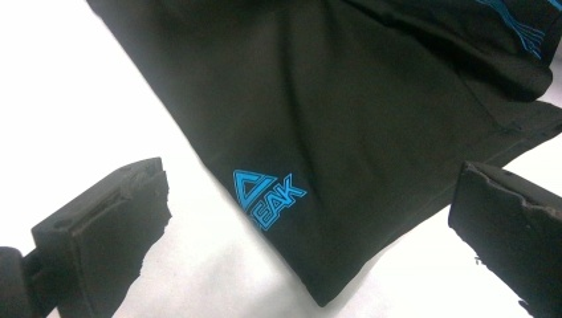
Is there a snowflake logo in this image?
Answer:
nope
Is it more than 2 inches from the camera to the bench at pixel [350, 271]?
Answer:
no bench visible
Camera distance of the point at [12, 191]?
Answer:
about 4.9 inches
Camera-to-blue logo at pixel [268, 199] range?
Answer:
about 5.1 inches
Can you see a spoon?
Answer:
nope
